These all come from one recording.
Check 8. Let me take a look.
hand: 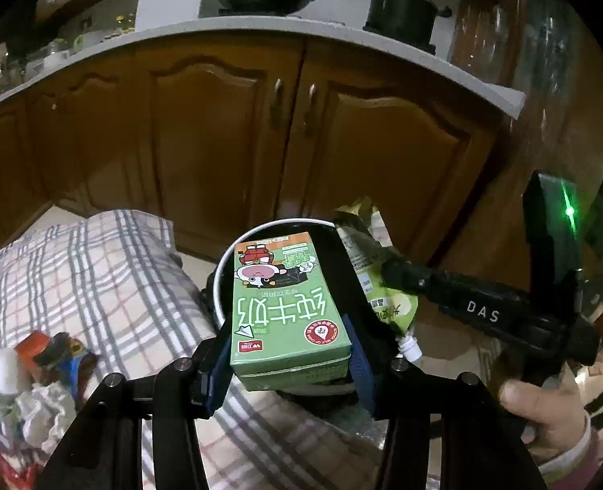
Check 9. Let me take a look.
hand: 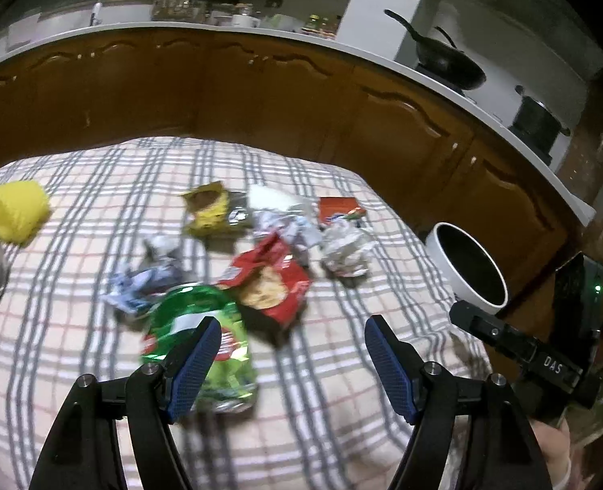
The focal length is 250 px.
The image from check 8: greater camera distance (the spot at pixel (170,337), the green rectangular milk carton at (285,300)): the spot at pixel (170,337)
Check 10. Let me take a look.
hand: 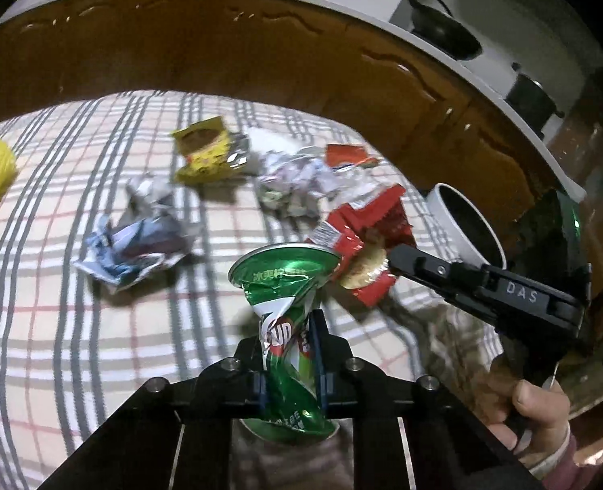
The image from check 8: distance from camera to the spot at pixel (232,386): 17 centimetres
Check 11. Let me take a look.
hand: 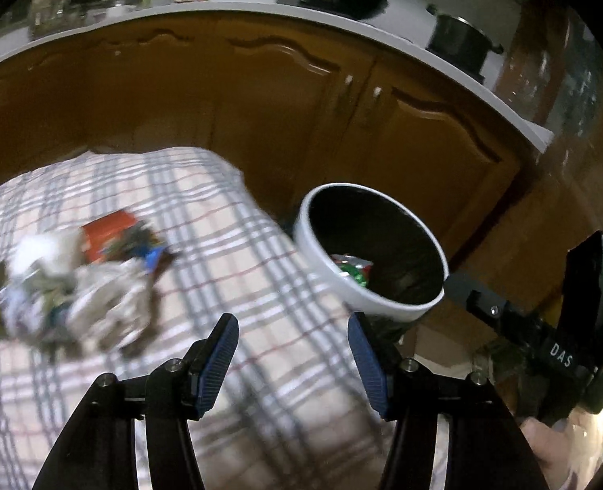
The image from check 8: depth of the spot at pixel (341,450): 14 centimetres
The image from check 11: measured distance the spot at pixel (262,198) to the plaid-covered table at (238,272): 61 centimetres
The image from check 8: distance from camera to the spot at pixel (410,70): 37 centimetres
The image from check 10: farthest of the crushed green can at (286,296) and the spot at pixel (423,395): the crushed green can at (286,296)
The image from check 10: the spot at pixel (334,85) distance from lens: 72 centimetres
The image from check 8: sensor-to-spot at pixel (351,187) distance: 57 centimetres
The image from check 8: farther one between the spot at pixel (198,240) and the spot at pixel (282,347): the spot at pixel (198,240)
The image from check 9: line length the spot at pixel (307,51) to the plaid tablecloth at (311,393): 104 centimetres
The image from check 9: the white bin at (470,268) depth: 45 centimetres
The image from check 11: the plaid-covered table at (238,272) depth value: 22 centimetres
